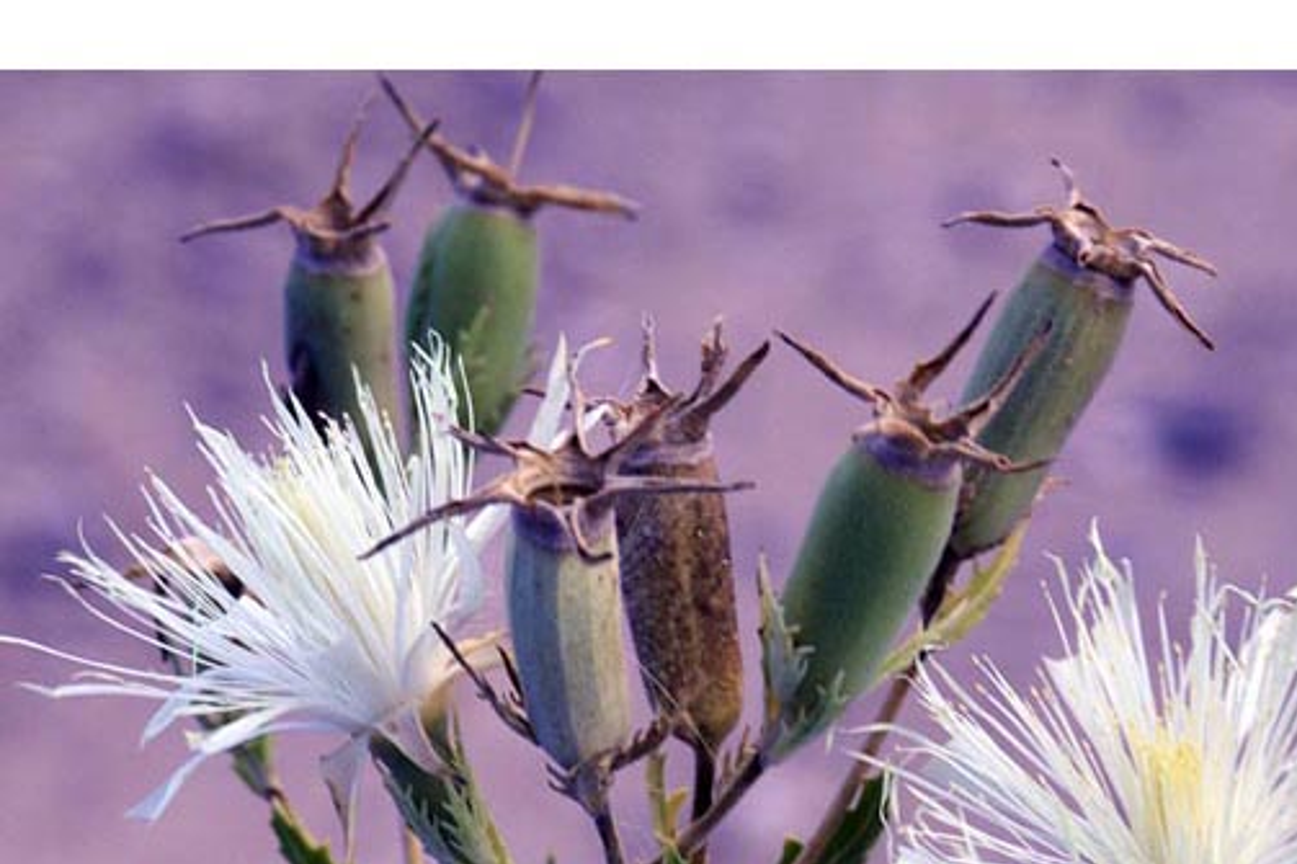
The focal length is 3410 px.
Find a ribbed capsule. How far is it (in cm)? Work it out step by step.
Position in the image: (877, 532)
Opposite edges: (780, 754), (986, 300)
Size in the image = sqrt((986 - 780)**2 + (754 - 300)**2) = 499 px
Real size ~ 5.4 cm
Distance from the camera = focal length * real size / size in the image = 3410 * 5.4 / 499 = 36.9 cm
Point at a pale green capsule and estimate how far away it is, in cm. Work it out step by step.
Position in the image: (1071, 352)
Opposite edges: (968, 558), (1107, 223)
Size in the image = sqrt((1107 - 968)**2 + (558 - 223)**2) = 363 px
Real size ~ 4.2 cm
Distance from the camera = focal length * real size / size in the image = 3410 * 4.2 / 363 = 39.5 cm
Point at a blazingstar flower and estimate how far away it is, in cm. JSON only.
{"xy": [1184, 780], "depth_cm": 38.6}
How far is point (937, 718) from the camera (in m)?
0.39
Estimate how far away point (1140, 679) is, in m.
0.40
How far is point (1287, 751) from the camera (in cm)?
39.2
